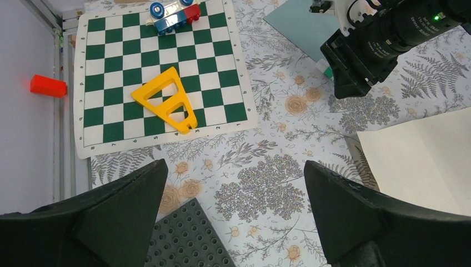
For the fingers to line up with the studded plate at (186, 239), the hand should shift 0.074 m to the left.
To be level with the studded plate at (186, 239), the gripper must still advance 0.029 m.
